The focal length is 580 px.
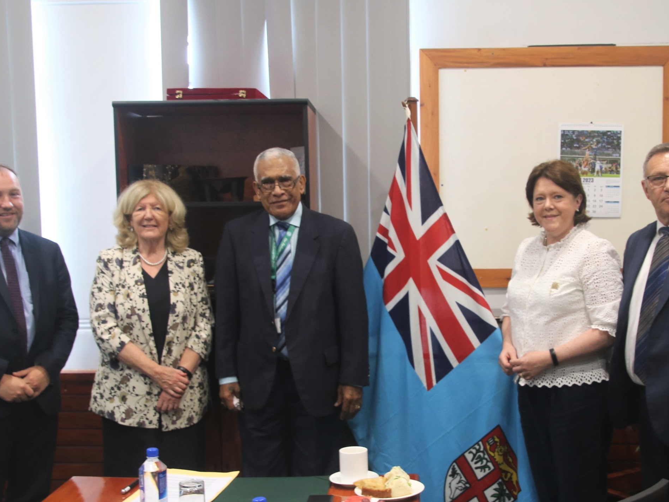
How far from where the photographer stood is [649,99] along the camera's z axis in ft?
9.20

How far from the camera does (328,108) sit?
2852mm

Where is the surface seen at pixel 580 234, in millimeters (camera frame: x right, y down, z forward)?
(879, -60, 2062)

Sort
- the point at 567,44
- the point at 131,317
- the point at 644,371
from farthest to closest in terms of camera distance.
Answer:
the point at 567,44 > the point at 131,317 > the point at 644,371

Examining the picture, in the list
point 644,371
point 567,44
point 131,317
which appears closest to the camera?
point 644,371

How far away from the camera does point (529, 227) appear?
2.89 meters

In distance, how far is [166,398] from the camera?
2190 millimetres

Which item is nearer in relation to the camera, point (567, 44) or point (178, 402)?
point (178, 402)

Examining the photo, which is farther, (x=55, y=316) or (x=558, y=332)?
(x=55, y=316)

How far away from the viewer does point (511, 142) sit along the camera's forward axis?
2853mm

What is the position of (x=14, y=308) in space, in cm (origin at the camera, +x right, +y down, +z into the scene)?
(-123, 22, 224)

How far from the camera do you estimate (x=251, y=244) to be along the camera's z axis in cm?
225

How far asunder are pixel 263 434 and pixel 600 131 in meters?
2.11

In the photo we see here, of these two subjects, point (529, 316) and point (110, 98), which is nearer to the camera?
point (529, 316)

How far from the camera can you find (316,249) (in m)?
2.24

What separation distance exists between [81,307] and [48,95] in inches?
43.7

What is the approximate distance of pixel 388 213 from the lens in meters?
2.56

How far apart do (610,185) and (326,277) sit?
1.56 metres

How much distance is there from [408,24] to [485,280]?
131 cm

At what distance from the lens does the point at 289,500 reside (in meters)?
1.44

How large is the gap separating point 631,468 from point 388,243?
1.66 m

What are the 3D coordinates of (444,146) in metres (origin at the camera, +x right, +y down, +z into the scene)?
(0.55, -0.52, 2.87)

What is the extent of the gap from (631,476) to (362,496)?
1.90m
